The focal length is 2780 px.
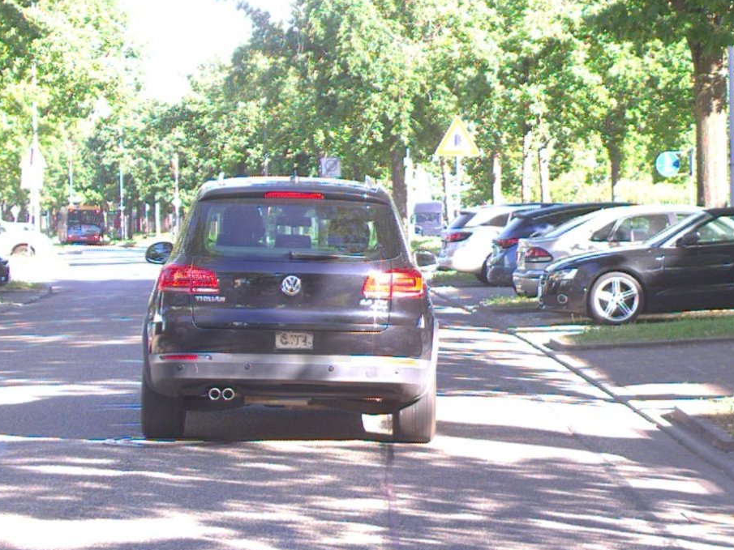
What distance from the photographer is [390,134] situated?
78.0 metres

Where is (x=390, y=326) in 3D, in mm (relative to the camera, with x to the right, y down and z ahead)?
(139, 298, 16290)

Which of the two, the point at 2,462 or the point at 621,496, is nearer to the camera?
the point at 621,496

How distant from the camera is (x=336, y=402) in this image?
665 inches

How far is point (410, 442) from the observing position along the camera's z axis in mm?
16983

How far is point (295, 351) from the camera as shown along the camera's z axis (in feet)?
53.1

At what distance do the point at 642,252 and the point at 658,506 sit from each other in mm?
19258

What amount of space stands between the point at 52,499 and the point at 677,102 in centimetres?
5959

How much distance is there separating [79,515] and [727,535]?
3.02 metres

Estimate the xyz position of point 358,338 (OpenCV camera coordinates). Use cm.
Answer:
(-5, 37, 1605)

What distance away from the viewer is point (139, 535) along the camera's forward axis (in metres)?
12.4

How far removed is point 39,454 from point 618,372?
902 cm

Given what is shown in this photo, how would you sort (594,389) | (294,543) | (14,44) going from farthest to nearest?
(14,44), (594,389), (294,543)

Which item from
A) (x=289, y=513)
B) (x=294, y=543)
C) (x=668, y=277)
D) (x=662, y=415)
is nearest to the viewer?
(x=294, y=543)

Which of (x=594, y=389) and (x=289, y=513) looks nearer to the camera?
(x=289, y=513)

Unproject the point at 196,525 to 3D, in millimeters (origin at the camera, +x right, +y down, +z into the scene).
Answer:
(-781, 1140, 12764)

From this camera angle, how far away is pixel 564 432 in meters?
18.5

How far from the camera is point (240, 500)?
13.9 metres

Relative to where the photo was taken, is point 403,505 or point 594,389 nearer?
point 403,505

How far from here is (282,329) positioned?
635 inches

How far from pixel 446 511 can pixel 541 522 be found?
1.72ft

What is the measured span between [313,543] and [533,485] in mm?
2983

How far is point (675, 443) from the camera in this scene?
1787cm
